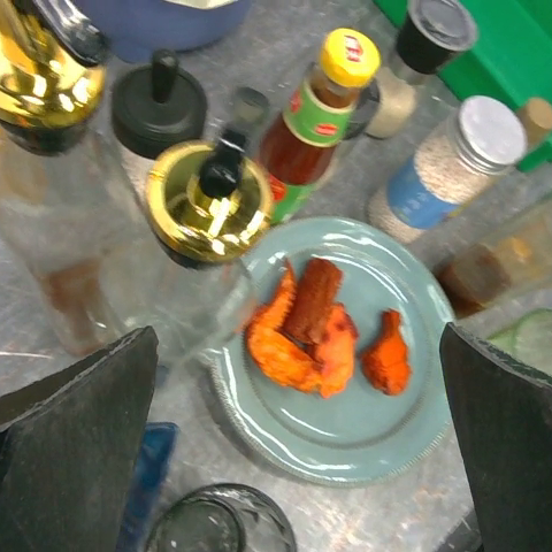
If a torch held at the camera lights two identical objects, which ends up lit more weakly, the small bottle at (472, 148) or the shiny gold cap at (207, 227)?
the small bottle
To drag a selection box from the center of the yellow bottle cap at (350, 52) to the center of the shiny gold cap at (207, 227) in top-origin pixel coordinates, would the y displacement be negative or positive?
positive
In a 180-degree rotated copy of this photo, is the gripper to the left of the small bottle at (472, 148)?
no
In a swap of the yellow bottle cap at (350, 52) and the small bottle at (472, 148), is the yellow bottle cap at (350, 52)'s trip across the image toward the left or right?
right
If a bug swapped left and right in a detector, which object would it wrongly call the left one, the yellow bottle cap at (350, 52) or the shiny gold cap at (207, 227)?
the yellow bottle cap
